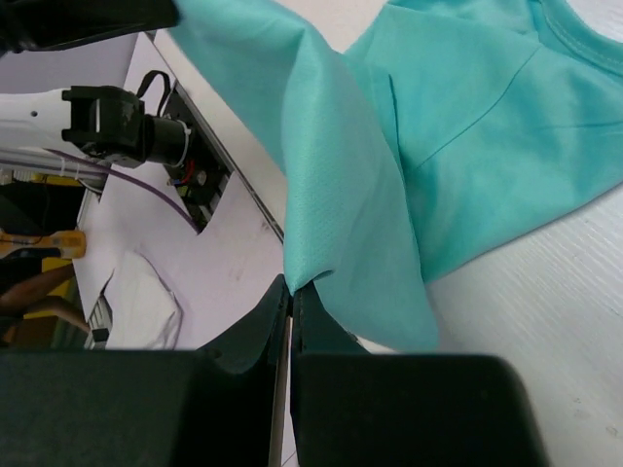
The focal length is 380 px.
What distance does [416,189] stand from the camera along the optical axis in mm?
294

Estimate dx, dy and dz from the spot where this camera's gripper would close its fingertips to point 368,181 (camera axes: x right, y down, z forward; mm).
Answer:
(32, -42, 21)

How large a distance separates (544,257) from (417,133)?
0.128 meters

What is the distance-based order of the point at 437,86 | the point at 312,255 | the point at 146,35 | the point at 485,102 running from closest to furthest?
the point at 312,255
the point at 485,102
the point at 437,86
the point at 146,35

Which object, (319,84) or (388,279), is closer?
(319,84)

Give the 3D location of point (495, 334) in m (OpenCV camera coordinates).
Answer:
(0.122, 0.063, 0.251)

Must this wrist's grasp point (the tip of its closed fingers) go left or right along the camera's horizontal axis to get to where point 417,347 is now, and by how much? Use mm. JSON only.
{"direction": "right", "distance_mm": 71}

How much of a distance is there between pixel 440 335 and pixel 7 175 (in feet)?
2.505

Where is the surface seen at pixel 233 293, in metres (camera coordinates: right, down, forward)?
(-0.095, 0.065, 0.461)

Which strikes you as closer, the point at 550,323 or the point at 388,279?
the point at 388,279

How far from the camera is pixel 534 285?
0.772 ft

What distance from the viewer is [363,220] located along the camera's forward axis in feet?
0.567

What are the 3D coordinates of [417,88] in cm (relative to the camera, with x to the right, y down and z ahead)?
(8.2, -11.8, 29.6)

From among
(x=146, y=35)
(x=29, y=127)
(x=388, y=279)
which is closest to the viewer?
(x=388, y=279)

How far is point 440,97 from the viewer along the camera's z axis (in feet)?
0.927

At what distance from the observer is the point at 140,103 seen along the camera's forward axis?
1.535ft

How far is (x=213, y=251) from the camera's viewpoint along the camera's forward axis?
0.496m

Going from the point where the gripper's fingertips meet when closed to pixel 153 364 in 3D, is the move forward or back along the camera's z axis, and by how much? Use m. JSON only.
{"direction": "back", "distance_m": 0.117}

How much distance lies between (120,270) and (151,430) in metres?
0.788

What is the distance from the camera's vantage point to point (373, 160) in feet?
0.576

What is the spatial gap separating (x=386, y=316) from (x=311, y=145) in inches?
4.07

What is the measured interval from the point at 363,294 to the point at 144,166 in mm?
597

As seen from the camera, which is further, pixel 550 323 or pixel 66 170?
pixel 66 170

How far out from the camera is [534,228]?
0.236 meters

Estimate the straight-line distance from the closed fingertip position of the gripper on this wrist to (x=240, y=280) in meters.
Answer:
0.311

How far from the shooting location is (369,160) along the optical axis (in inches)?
6.78
